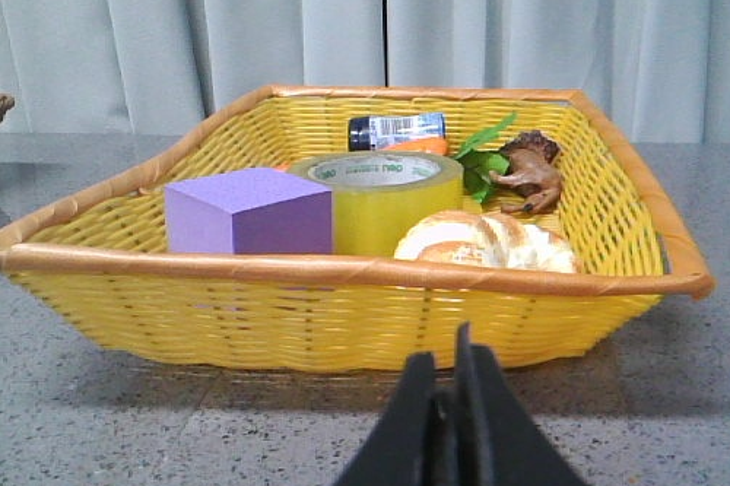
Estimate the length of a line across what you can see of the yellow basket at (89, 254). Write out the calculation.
True span ≈ 28.5 cm
Edge pixels: (9, 226), (688, 233)
Span in the image = √((688 - 9)² + (233 - 226)²) = 679 px
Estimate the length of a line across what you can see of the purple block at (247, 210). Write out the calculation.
True span ≈ 8.1 cm
Edge pixels: (165, 210), (332, 210)
Span in the image = 332 - 165 = 167 px
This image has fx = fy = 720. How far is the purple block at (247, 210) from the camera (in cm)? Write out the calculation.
Depth = focal length × true span / span in the image = 720 × 8.1 / 167 = 34.9 cm
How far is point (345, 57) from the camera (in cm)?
75.2
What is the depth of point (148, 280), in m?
0.274
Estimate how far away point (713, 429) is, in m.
0.290
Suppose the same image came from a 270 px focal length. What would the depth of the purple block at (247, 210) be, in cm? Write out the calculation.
Depth = focal length × true span / span in the image = 270 × 8.1 / 167 = 13.1 cm
